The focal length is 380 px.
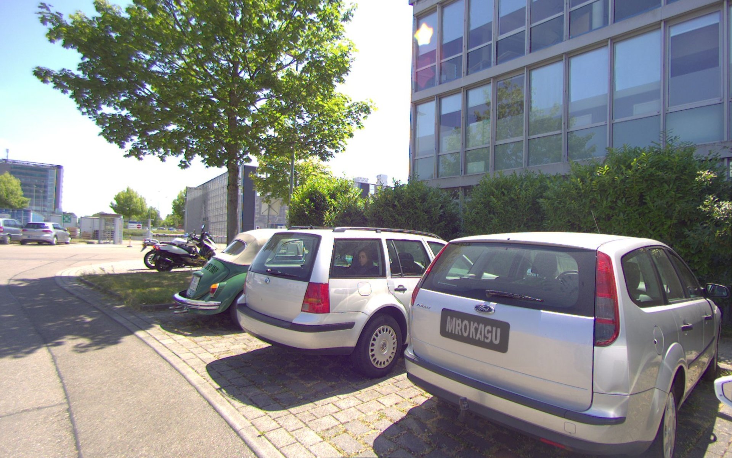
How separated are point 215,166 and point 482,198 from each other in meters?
7.00

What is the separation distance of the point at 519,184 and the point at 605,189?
231 centimetres

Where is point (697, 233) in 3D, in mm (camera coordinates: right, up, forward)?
(4969, -22, 5681)

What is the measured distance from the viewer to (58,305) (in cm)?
667

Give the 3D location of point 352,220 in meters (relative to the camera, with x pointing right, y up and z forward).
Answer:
(-0.55, 0.36, 12.50)

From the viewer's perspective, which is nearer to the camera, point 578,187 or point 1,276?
point 578,187

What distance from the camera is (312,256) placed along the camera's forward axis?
3.56 m

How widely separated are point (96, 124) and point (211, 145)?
107 inches

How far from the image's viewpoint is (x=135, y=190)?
250ft

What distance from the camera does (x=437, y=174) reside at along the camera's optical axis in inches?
584

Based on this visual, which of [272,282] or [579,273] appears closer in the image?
[579,273]

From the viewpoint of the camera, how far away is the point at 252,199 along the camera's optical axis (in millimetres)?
44771

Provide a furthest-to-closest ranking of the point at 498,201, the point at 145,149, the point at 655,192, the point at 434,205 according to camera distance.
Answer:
the point at 145,149, the point at 434,205, the point at 498,201, the point at 655,192

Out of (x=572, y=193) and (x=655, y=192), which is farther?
(x=572, y=193)

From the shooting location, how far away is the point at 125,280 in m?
8.49

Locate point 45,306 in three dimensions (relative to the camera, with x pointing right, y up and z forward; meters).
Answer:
(-5.65, -1.25, 6.57)

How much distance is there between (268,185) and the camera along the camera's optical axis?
1911cm

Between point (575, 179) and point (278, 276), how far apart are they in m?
6.28

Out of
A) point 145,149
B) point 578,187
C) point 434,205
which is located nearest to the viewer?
point 578,187

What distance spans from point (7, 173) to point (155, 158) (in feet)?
261

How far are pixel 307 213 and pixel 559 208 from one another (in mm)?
8594

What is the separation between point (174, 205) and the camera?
7936 cm

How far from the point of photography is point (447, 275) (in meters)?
2.89
